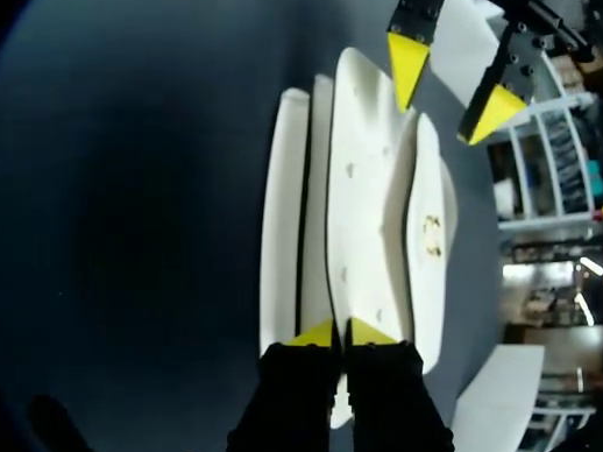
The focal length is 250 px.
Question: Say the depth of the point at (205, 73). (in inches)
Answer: 5.1 in

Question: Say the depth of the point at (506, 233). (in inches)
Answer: 75.9 in

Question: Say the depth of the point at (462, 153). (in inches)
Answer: 14.1 in

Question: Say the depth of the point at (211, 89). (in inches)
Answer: 5.2 in

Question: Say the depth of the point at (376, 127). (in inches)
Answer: 5.3 in

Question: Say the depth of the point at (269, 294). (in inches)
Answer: 5.5 in

